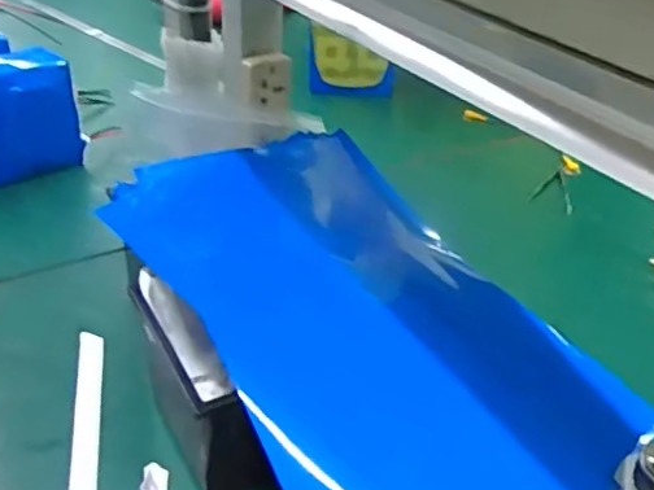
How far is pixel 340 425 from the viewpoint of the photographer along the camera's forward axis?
54.6 cm

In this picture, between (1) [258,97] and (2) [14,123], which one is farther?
(2) [14,123]

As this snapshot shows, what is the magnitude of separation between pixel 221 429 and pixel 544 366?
0.249 m

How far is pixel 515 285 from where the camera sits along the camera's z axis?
0.870m

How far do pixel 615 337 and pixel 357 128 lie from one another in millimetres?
605

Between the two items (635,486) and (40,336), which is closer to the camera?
(635,486)

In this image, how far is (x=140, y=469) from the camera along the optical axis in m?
0.581

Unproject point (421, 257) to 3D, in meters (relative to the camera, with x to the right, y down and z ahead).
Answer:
(0.077, 0.011, 0.592)

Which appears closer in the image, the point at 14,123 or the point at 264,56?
the point at 264,56

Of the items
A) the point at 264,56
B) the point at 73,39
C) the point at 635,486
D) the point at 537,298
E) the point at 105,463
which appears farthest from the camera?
the point at 73,39

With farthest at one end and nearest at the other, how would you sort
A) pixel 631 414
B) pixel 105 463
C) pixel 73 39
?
pixel 73 39 > pixel 105 463 > pixel 631 414

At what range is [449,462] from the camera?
20.82 inches

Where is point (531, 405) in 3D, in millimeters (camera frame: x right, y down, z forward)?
(152, 120, 532)

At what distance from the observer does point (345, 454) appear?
0.543 meters

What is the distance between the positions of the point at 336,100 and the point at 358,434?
79.3cm

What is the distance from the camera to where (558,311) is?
809 mm

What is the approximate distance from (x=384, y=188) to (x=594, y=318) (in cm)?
30.6

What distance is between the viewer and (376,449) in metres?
0.542

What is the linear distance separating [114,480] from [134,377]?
0.119m

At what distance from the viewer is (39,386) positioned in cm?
64.4

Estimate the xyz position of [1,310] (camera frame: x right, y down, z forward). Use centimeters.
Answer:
(-34.1, 7.0, 76.0)

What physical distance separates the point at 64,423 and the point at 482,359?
353 mm

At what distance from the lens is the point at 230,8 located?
725 mm
